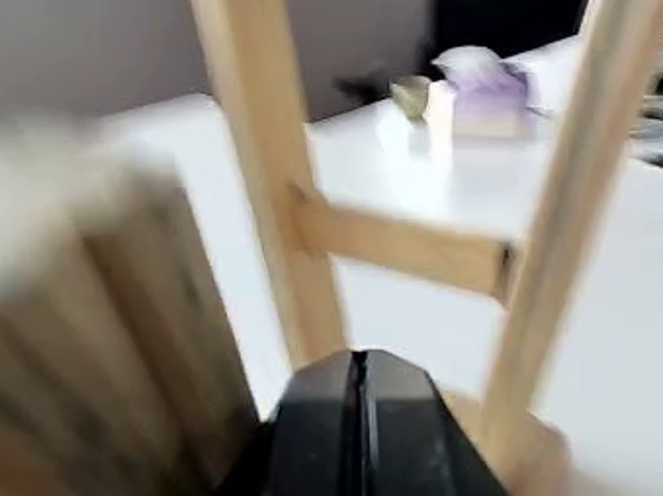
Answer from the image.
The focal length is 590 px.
Is the distance from the camera to the spot at pixel (227,362) smaller than the distance from the camera to the spot at pixel (253,165)? Answer: yes
depth of the spot at pixel (601,108) Answer: ~12 centimetres
When you look at this picture and think about how far things are from the camera, which would you say is nearer, the spot at pixel (472,163) or the spot at pixel (529,256)? Answer: the spot at pixel (529,256)
From where this photo was taken, how far away is the spot at pixel (534,282)? Answer: ~15 centimetres
How much distance separates the camera from the spot at pixel (585,106)? Answer: ~12 centimetres
Taking depth into account, what's the distance between the spot at pixel (601,108) and the spot at pixel (227,362)? Answer: ~9 centimetres
Next, the distance between the spot at pixel (253,165) and the spot at pixel (585,106). Answer: ~12 centimetres
